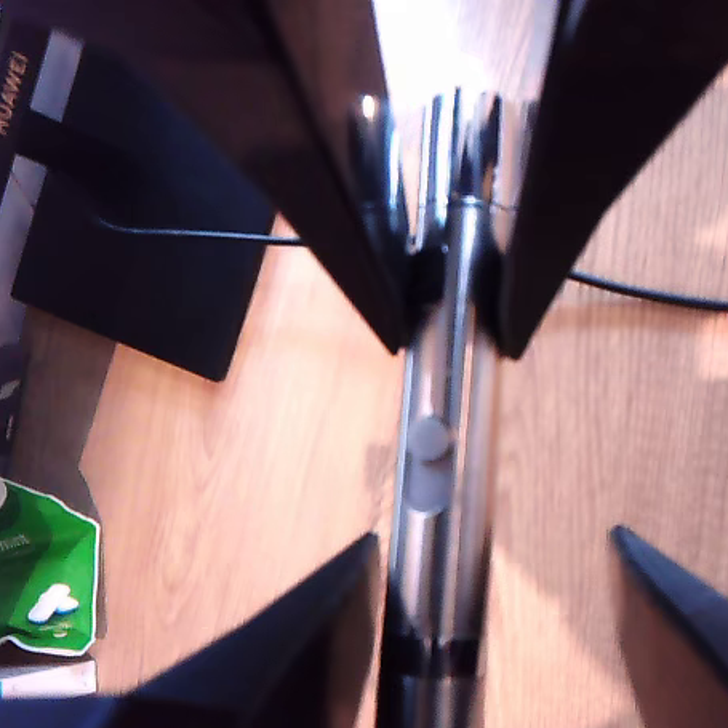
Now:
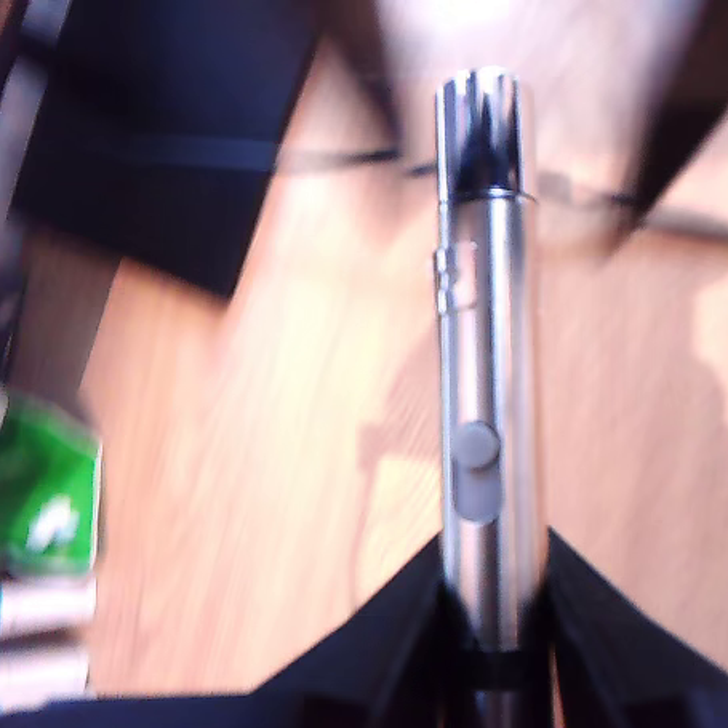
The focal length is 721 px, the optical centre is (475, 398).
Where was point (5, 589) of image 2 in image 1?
[5, 672]
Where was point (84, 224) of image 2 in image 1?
[82, 305]
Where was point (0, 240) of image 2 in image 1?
[1, 322]
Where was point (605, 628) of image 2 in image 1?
on the gripper
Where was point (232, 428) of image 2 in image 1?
[229, 500]
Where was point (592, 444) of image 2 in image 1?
[580, 509]
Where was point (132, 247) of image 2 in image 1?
[125, 326]
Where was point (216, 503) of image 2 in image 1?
[214, 576]
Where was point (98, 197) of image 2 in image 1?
[96, 279]
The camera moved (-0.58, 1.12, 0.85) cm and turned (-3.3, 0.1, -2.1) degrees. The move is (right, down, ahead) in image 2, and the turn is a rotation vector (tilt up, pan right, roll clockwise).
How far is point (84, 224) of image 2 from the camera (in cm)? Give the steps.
Same point in image 1: (82, 305)
Lens distortion: small
Without the rotation = (82, 305) rotated by (3.3, -0.1, 2.1) degrees = (81, 248)
Parallax in y = 248 - 224 = 24 px
Pixels from centre = 248 - 398 = -150 px
Depth = (focal length * move down - pixels from centre * move ahead) / parallax = (721 * 1.12 - (-150) * 0.85) / 24 = (807.52 - (-127.5)) / 24 = 935.02 / 24 = 39.0 cm
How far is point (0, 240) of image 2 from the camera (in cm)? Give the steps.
Same point in image 1: (1, 322)
Lens distortion: small
Without the rotation = (1, 322) rotated by (3.3, -0.1, 2.1) degrees = (-1, 262)
Parallax in y = 262 - 240 = 22 px
Pixels from centre = 262 - 398 = -136 px
Depth = (focal length * move down - pixels from centre * move ahead) / parallax = (721 * 1.12 - (-136) * 0.85) / 22 = (807.52 - (-115.6)) / 22 = 923.12 / 22 = 42.0 cm
